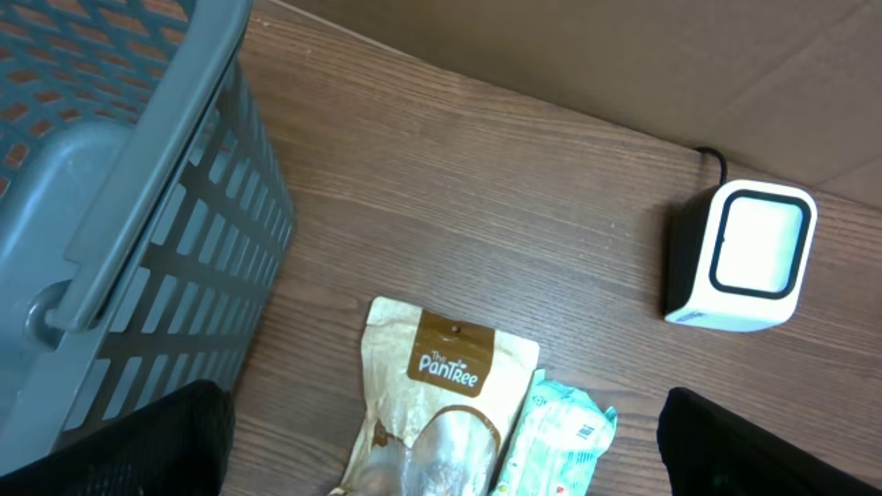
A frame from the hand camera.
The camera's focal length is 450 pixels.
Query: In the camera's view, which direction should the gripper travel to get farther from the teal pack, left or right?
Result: left
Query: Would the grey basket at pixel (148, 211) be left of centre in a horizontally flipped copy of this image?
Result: no
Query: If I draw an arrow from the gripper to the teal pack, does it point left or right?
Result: right
